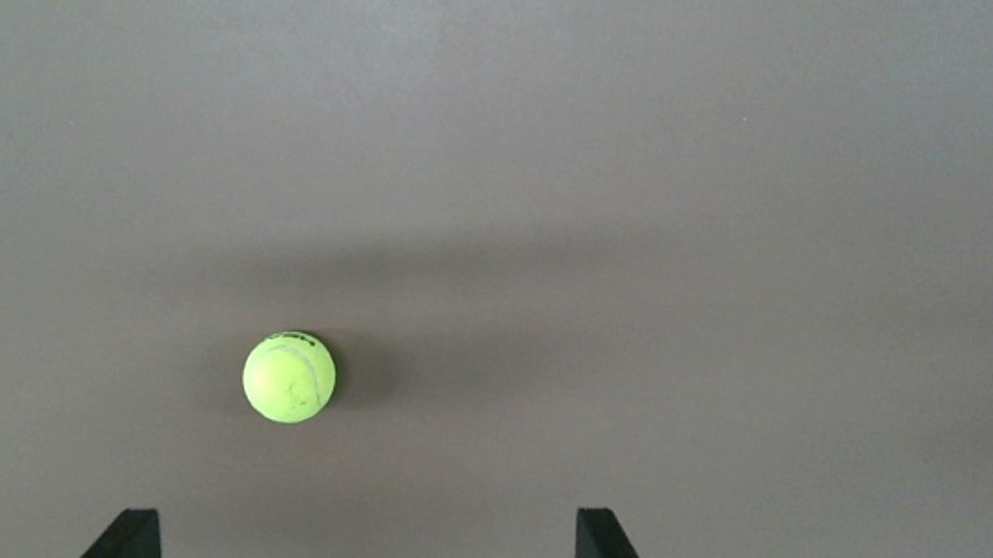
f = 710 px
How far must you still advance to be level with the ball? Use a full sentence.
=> Looking down the gripper's axis, the fingertips are behind the ball by 0.313 m.
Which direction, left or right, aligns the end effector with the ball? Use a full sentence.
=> With the gripper as reference, the ball sits to the left.
